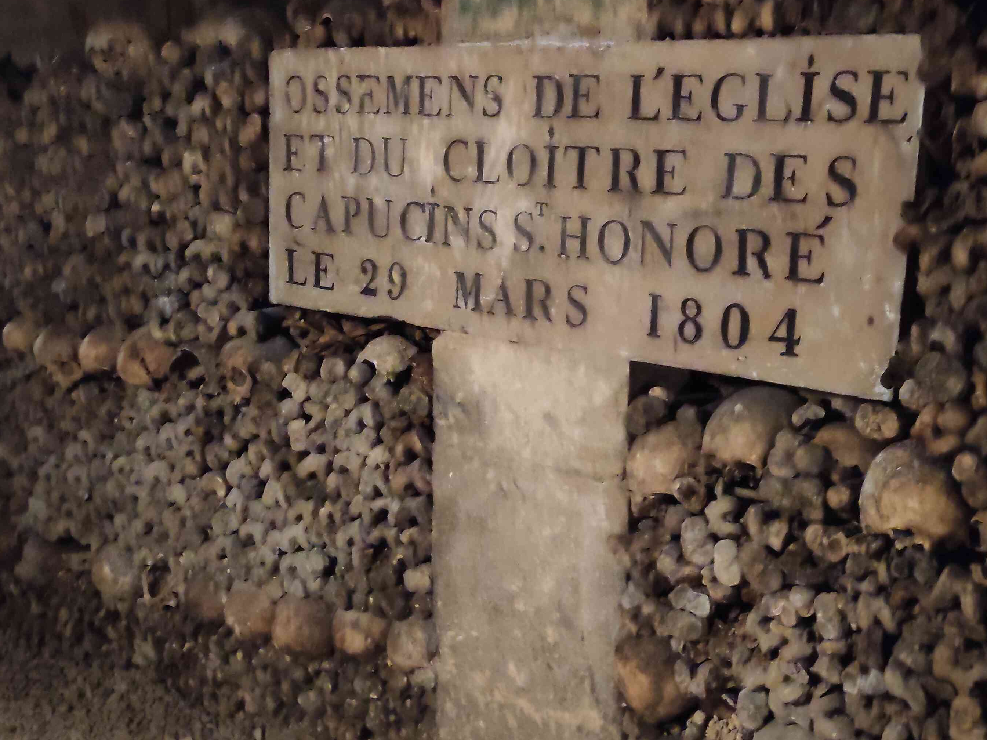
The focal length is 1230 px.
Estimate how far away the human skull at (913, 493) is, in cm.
158.3
